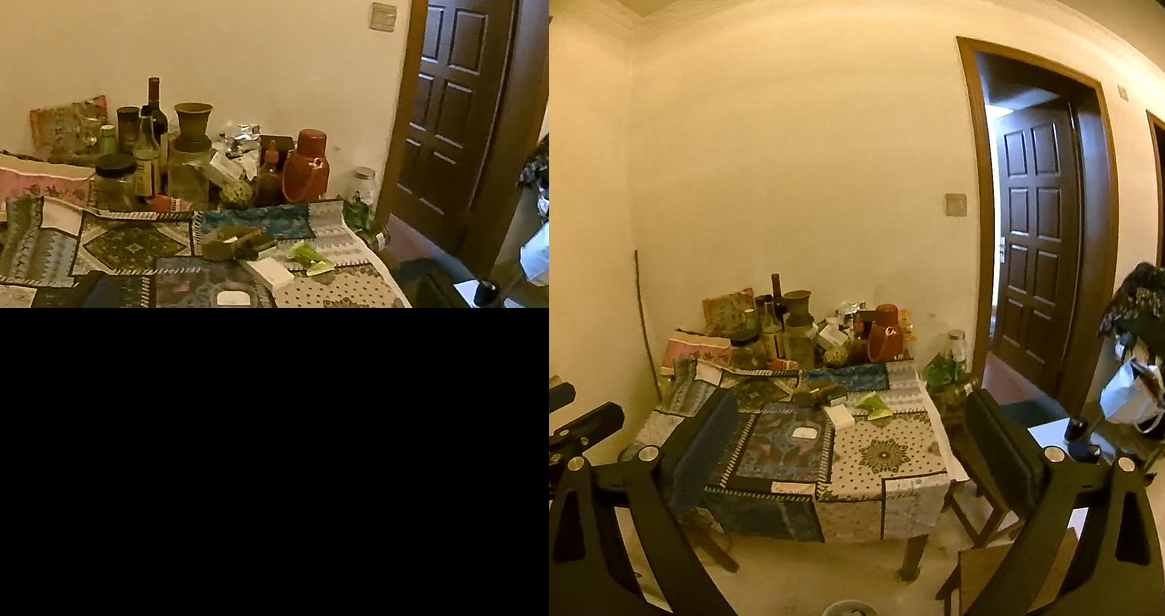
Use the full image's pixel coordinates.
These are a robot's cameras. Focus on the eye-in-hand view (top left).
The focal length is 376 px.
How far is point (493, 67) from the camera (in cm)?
152.6
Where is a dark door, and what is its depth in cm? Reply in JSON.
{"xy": [460, 71], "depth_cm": 170.4}
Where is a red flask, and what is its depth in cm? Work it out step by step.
Pixel: (307, 167)
Edges: (305, 129), (305, 202)
Span in the image = 202 - 129 = 73 px
True span: about 15.5 cm
Depth = focal length * true span / span in the image = 376 * 15.5 / 73 = 79.8 cm
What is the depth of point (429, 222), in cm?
201.9
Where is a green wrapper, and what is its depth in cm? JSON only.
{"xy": [309, 258], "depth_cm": 68.1}
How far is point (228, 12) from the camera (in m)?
0.932
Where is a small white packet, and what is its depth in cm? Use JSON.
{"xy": [233, 298], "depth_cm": 58.3}
